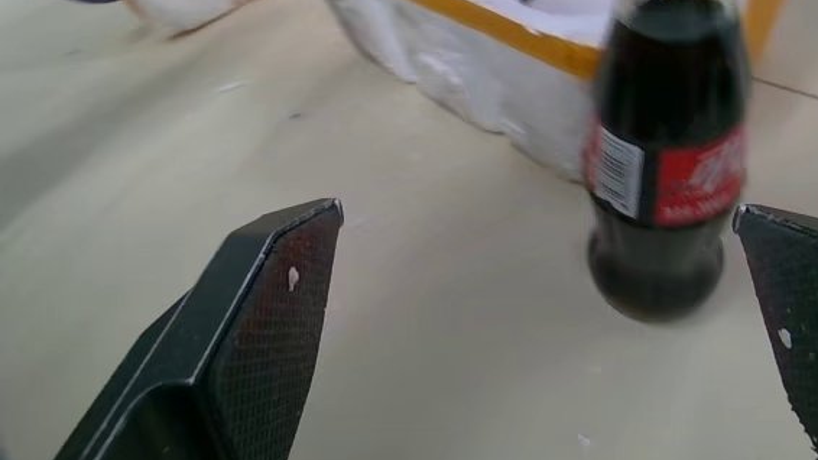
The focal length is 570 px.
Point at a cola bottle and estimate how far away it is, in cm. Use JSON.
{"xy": [666, 141], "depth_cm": 17.1}
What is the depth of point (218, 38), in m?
0.500
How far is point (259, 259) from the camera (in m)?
0.070
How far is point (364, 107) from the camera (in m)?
0.378
